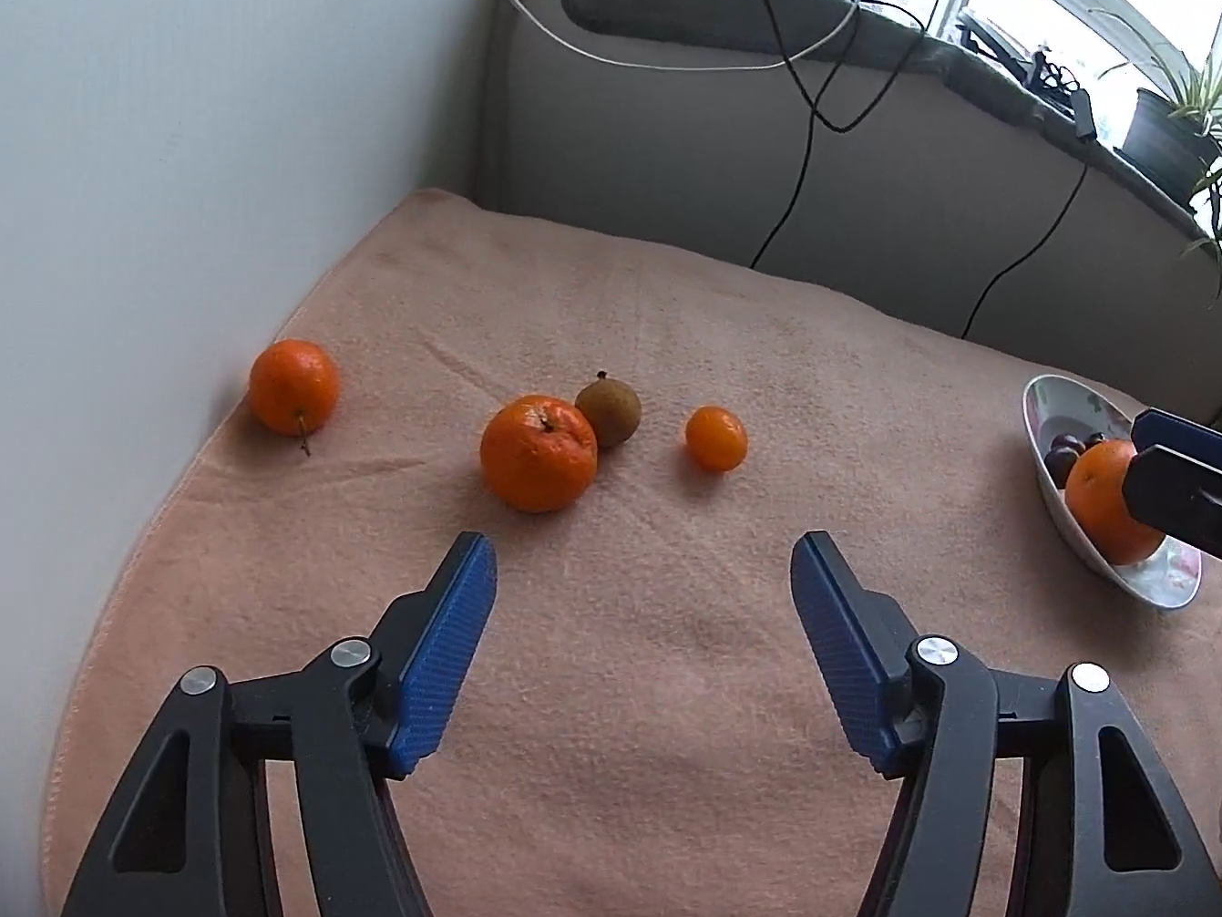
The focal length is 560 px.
Q: Guess how far the peach-pink towel cloth is from the lens. (Unit: m)
A: 0.131
Q: Quick check: the big orange at pixel (536, 453) wider than 0.07 metres?
A: Nope.
Q: Along the viewing direction, how far away is the big orange at pixel (536, 453)? (Unit: m)
A: 0.180
